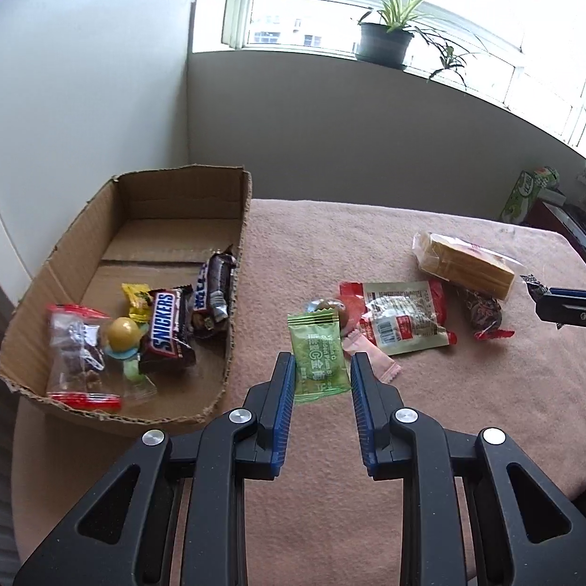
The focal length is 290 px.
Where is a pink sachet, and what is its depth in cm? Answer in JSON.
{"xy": [384, 367], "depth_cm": 21.5}
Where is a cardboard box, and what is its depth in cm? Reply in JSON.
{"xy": [148, 226], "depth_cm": 28.8}
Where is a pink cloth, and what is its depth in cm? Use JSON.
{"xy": [324, 525], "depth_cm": 13.1}
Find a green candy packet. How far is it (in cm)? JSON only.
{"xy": [316, 339], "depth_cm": 13.0}
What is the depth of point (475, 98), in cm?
64.5
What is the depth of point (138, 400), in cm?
15.7
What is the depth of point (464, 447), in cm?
6.7
